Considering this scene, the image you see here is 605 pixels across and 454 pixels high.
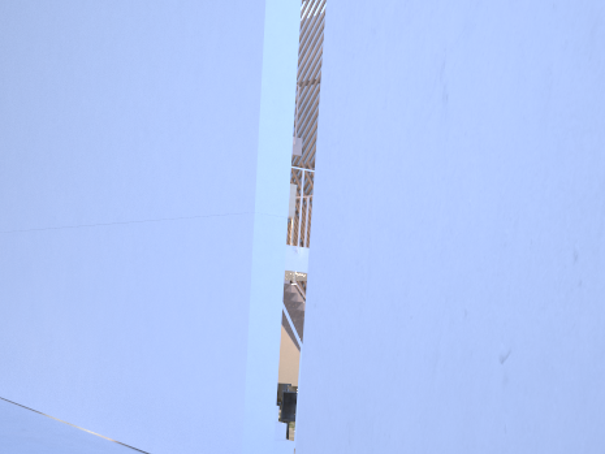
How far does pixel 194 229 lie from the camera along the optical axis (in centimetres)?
666

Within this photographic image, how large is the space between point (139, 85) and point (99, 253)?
1160 millimetres

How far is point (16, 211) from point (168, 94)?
10.6ft

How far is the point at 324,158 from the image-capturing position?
4.37 ft

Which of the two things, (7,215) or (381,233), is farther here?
(7,215)

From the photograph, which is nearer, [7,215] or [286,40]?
[286,40]

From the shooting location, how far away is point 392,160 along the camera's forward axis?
1.21m

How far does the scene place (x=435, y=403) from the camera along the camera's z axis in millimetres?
1086

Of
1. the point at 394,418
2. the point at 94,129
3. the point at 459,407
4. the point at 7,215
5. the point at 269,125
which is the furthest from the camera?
the point at 7,215

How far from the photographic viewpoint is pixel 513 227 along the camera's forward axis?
3.35ft

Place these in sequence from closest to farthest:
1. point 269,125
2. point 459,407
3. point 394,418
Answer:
1. point 459,407
2. point 394,418
3. point 269,125

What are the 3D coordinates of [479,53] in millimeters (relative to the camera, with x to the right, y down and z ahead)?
(159, -141, 1104)

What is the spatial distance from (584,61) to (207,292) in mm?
5537

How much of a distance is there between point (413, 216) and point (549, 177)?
200mm

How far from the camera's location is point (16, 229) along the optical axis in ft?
32.3

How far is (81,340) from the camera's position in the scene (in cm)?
833

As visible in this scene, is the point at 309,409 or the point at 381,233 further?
the point at 309,409

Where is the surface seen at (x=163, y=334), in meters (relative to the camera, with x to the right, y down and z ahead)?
(-0.86, 0.62, 6.97)

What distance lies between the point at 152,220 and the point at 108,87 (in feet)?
3.73

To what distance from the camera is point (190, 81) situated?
683 centimetres

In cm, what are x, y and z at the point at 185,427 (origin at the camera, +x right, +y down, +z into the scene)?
(-72, 110, 659)

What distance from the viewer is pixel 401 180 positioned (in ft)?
3.90

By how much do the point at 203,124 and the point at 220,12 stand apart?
0.52 metres
